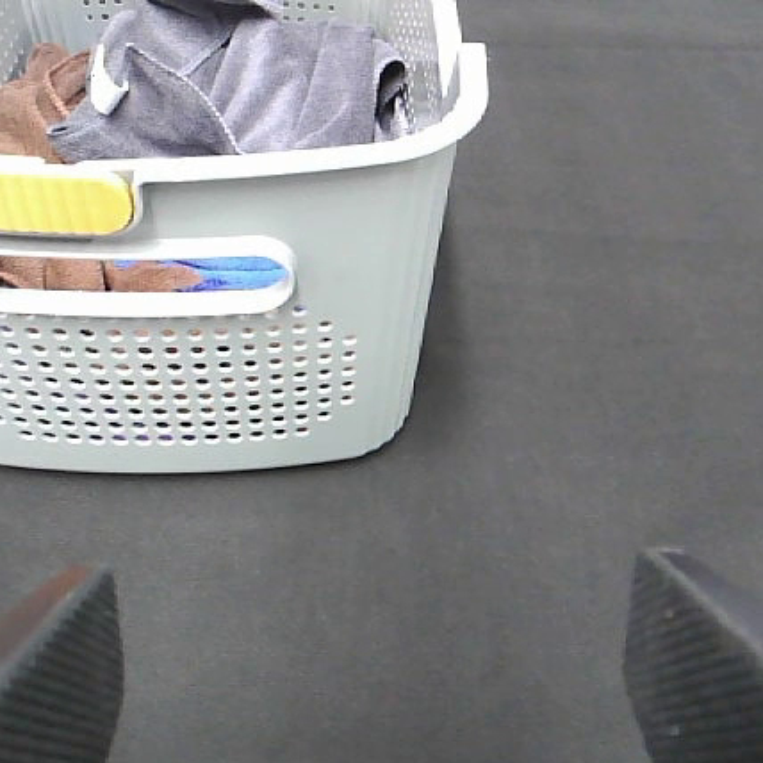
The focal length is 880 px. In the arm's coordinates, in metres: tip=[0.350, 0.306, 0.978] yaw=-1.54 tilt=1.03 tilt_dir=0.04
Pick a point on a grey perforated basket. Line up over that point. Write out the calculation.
Grey perforated basket: pixel (193, 355)
Where the gripper would land: below the picture
Gap right in the picture ≈ -0.069 m
Gap up in the picture ≈ 0.184 m
Picture right, in the arm's axes = (cos(yaw), sin(yaw)) = (cos(-1.54), sin(-1.54)) = (0.031, -1.000)
Picture up, in the arm's axes = (-sin(yaw), cos(yaw)) = (1.000, 0.031)
Move = gap right * picture right + gap up * picture up = -0.069 * (0.031, -1.000) + 0.184 * (1.000, 0.031) = (0.182, 0.075) m
Goal = tip + move = (0.350, 0.306) + (0.182, 0.075) = (0.532, 0.381) m
Distance to move = sqrt(0.182^2 + 0.075^2) = 0.197 m
Already lined up (within 0.02 m)? 0.197 >= 0.02, so no
